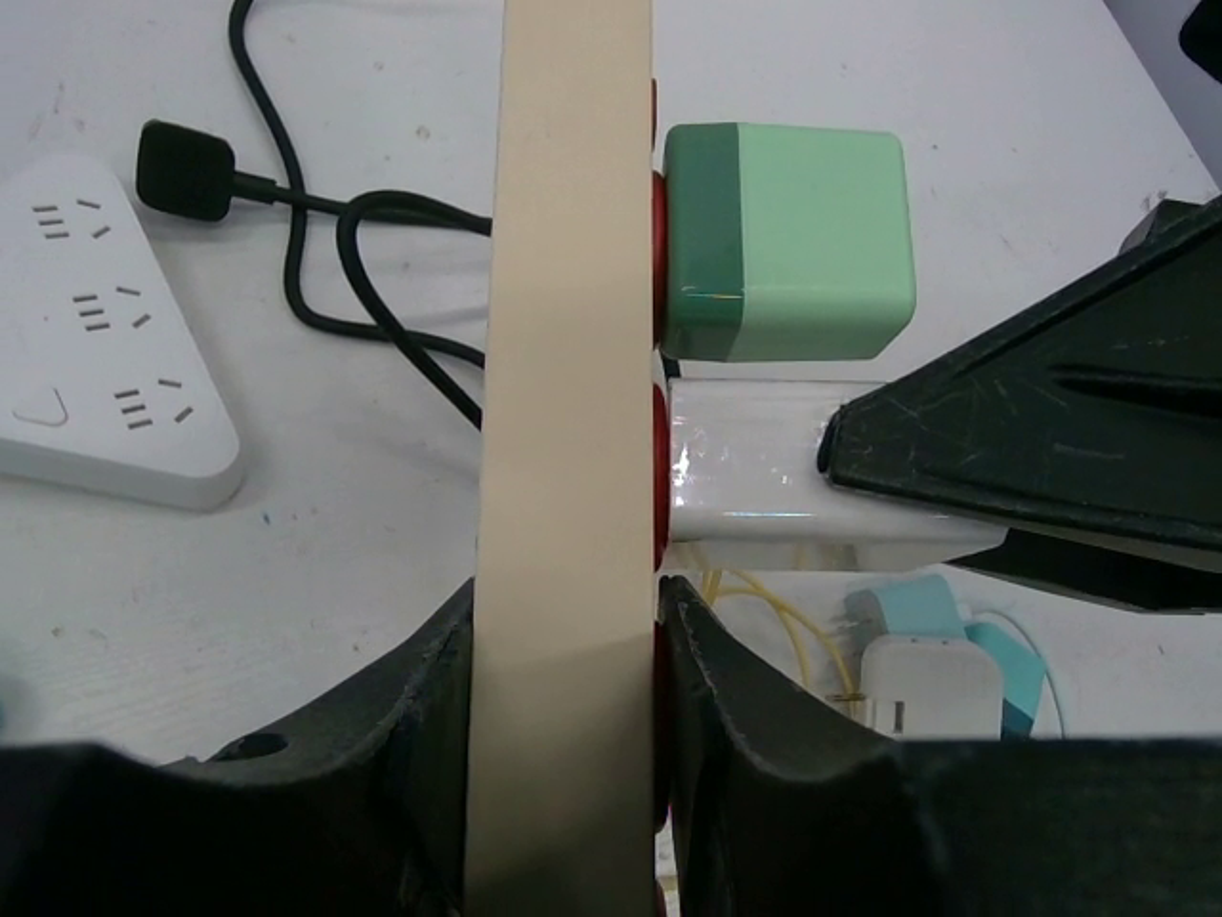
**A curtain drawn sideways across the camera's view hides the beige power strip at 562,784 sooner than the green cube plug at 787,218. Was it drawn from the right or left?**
left

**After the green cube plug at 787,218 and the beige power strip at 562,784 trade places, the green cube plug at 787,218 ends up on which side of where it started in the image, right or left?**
left

